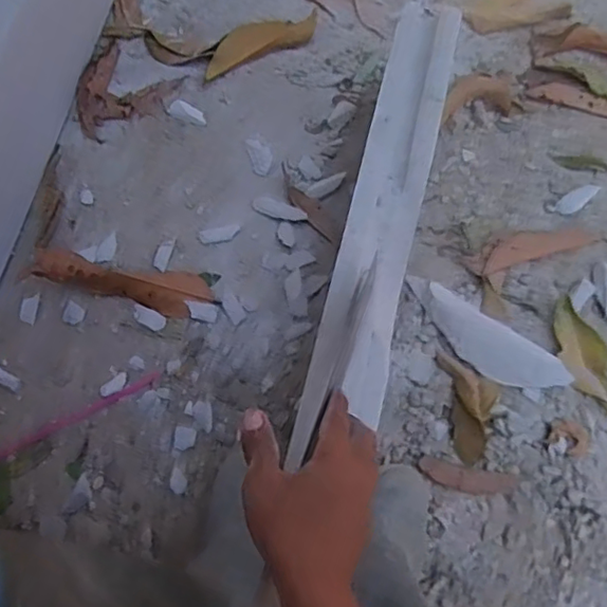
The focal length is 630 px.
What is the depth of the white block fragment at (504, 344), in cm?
78.0
